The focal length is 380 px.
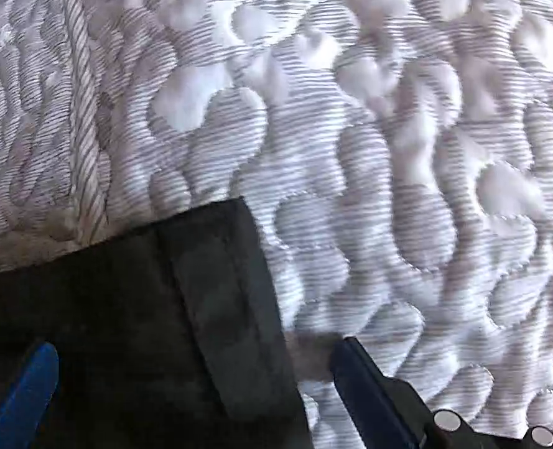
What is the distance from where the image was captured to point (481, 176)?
0.110 meters

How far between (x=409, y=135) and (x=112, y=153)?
0.348 feet

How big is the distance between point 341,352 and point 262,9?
116 millimetres

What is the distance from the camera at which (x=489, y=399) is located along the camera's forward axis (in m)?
0.112

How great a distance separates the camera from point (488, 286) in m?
0.111

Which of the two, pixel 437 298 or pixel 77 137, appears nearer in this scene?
pixel 437 298

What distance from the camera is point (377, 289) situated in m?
0.117

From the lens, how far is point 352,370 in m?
0.104

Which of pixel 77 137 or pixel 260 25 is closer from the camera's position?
pixel 260 25

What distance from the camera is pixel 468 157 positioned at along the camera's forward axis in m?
0.110

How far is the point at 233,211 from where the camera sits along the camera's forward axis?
0.386 feet

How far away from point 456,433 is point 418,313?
0.047 metres

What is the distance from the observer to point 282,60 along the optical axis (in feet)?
0.388

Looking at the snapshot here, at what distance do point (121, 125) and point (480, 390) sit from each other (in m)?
0.163

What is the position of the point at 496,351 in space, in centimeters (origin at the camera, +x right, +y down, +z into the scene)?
(7.9, 4.1, 11.1)

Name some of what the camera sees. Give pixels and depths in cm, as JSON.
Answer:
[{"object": "mattress", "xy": [443, 114], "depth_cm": 11.1}]

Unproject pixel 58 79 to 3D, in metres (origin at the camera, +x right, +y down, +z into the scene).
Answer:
(-0.097, -0.069, 0.146)
